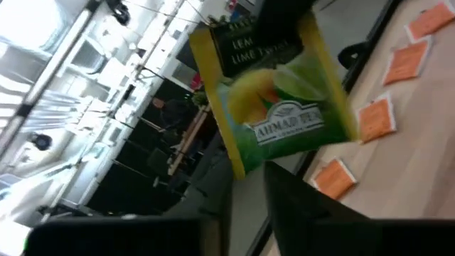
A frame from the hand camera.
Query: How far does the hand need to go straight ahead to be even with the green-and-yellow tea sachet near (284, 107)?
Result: roughly 14 millimeters
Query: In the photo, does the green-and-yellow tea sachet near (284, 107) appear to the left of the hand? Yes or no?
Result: no
